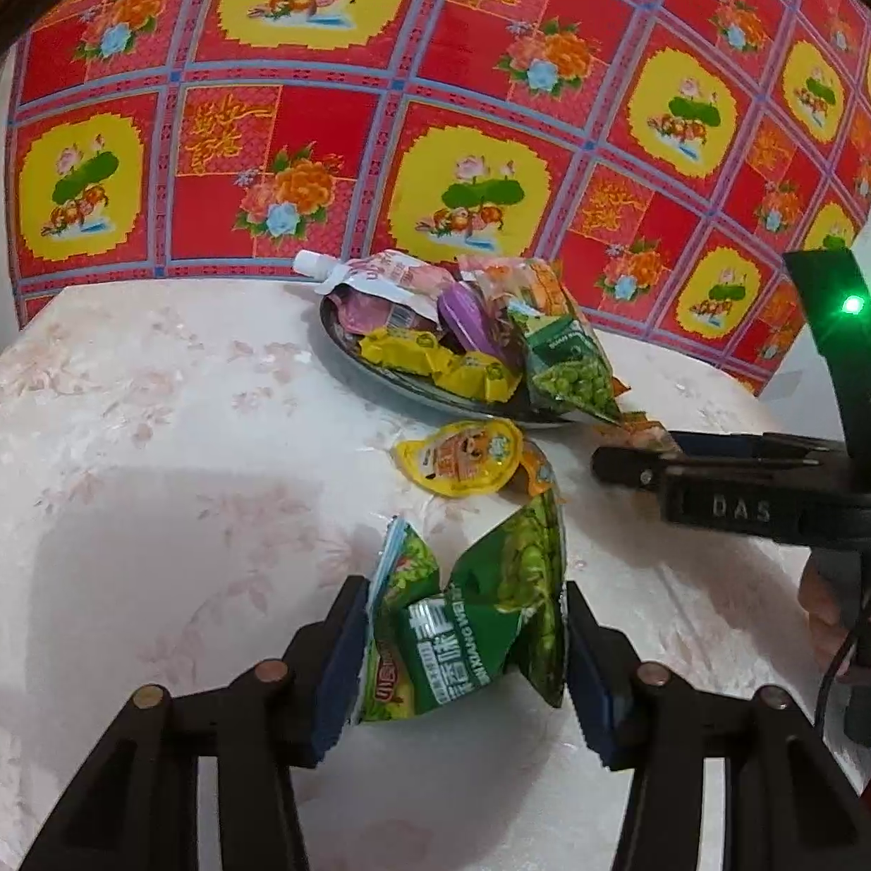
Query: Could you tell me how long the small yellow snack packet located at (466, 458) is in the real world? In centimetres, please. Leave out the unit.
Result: 4.7
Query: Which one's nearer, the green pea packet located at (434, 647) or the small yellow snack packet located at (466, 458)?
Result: green pea packet
